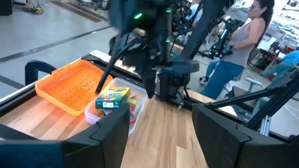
1. Which is the closer one to the gripper tips, the crayon box near x=113, y=97 or the orange lid near x=70, y=86? Return JSON.
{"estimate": "crayon box"}
